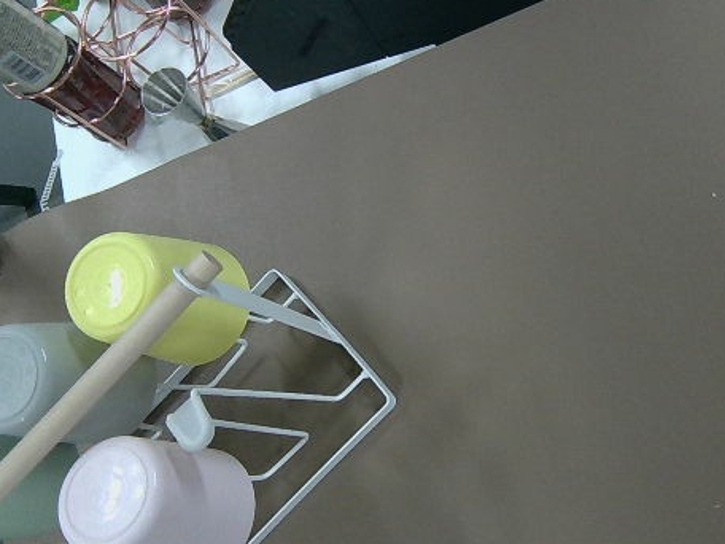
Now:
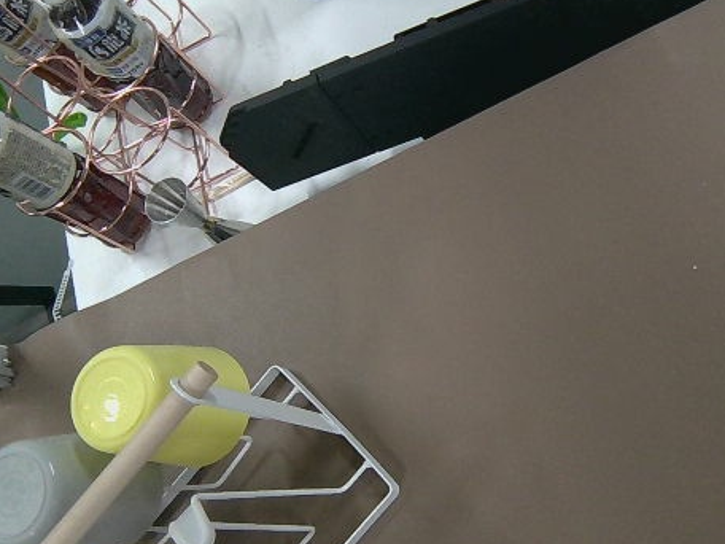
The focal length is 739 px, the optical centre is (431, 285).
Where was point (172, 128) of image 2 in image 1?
[170, 17]
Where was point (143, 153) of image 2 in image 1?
[139, 41]
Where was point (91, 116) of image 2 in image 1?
[83, 1]
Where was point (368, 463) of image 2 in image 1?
[365, 373]
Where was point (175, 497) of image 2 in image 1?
[167, 395]
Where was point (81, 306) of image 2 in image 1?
[70, 198]
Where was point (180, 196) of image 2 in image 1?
[178, 88]
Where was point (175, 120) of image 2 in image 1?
[175, 8]
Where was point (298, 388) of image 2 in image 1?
[296, 294]
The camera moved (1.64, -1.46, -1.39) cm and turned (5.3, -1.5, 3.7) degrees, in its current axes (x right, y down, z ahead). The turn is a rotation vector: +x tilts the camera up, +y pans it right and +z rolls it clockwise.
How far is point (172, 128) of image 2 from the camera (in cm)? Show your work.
In image 1: (170, 17)
Lens distortion: small
Corrected for the turn = (170, 17) rotated by (-5.3, 1.5, -3.7) degrees = (184, 110)
Parallax in y = 110 - 128 = -18 px
Pixels from centre = 110 - 285 = -175 px
Depth = (focal length * move down - pixels from centre * move ahead) / parallax = (739 * (-1.46) - (-175) * (-1.39)) / (-18) = (-1078.94 - 243.25) / (-18) = -1322.19 / (-18) = 73.5 cm
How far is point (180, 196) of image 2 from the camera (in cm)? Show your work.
In image 1: (178, 88)
Lens distortion: small
Corrected for the turn = (178, 88) rotated by (-5.3, 1.5, -3.7) degrees = (194, 176)
Parallax in y = 176 - 196 = -20 px
Pixels from centre = 176 - 285 = -109 px
Depth = (focal length * move down - pixels from centre * move ahead) / parallax = (739 * (-1.46) - (-109) * (-1.39)) / (-20) = (-1078.94 - 151.51) / (-20) = -1230.45 / (-20) = 61.5 cm
